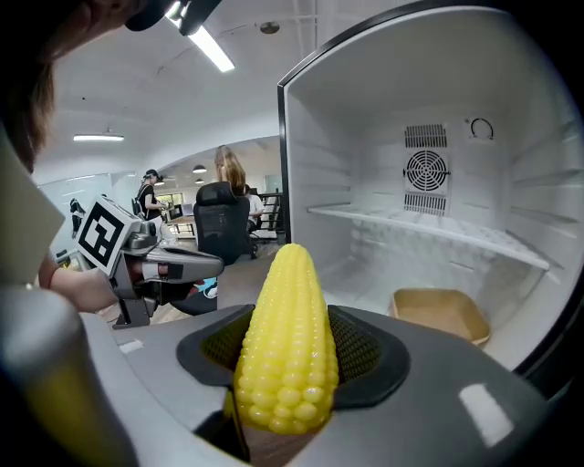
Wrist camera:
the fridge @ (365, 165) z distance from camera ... 30.7cm
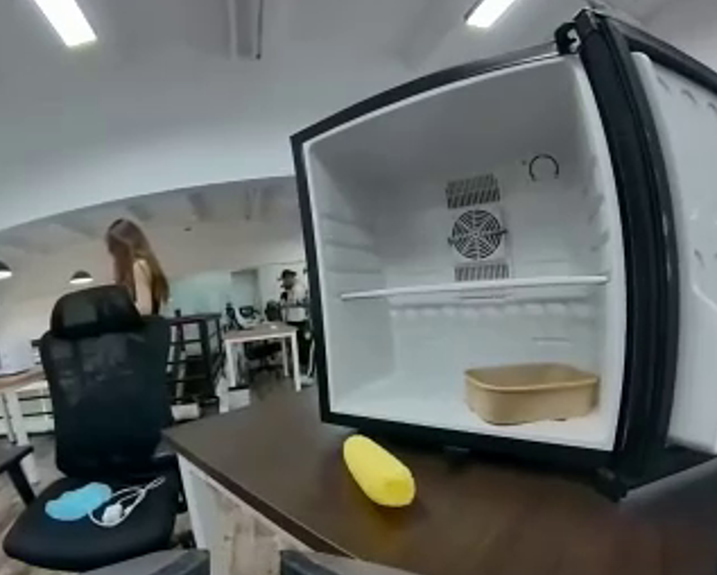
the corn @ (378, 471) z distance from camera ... 33.0cm
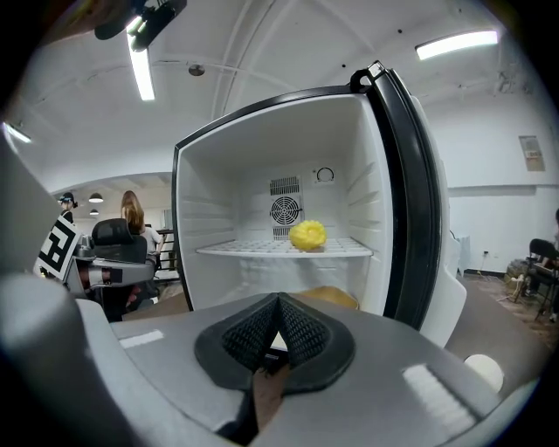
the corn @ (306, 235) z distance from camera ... 19.9cm
